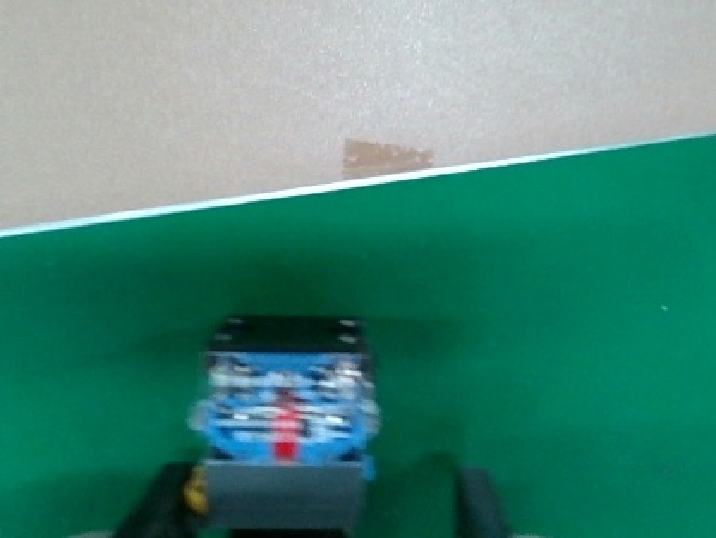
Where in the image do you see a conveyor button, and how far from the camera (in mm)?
(284, 418), 129 mm

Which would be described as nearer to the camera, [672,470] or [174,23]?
[672,470]

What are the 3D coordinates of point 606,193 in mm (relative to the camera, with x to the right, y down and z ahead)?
(58, -18, 152)

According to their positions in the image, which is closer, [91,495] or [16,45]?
[91,495]

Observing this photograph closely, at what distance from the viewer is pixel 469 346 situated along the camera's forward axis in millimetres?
157

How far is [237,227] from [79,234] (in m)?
0.036

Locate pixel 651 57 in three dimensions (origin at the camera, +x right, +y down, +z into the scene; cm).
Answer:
(9.7, -7.0, 21.6)

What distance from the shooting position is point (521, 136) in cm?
22.0

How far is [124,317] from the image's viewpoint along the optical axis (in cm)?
15.7

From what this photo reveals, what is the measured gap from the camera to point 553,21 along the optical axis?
0.703 feet

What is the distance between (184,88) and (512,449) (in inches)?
5.97

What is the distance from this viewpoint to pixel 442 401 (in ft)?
0.523

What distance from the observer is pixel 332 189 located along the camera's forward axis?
0.153m

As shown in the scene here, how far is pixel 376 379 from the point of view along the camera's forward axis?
0.158 meters

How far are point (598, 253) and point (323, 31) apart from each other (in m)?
0.118

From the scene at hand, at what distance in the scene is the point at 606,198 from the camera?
152 millimetres

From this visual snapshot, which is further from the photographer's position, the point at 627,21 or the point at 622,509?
the point at 627,21

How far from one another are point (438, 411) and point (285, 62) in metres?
0.125
